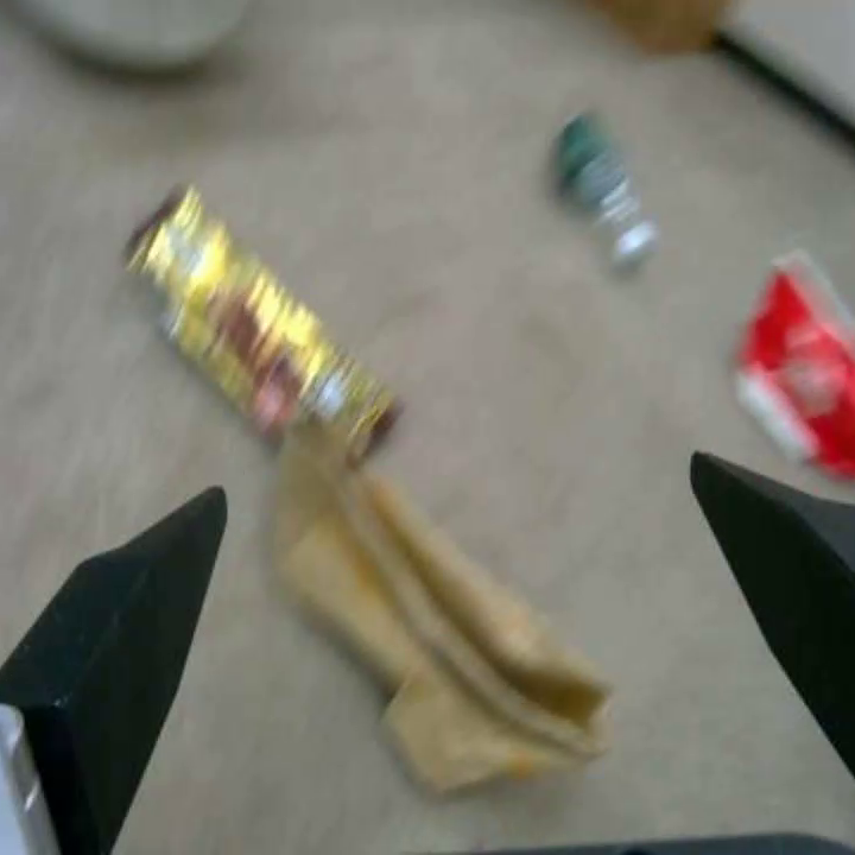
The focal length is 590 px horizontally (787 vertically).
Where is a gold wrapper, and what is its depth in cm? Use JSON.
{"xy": [255, 325], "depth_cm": 39.4}
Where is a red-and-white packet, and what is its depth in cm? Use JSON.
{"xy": [829, 386], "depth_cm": 51.7}
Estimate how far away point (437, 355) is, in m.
0.460
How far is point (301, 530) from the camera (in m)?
0.304
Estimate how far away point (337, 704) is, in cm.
28.8
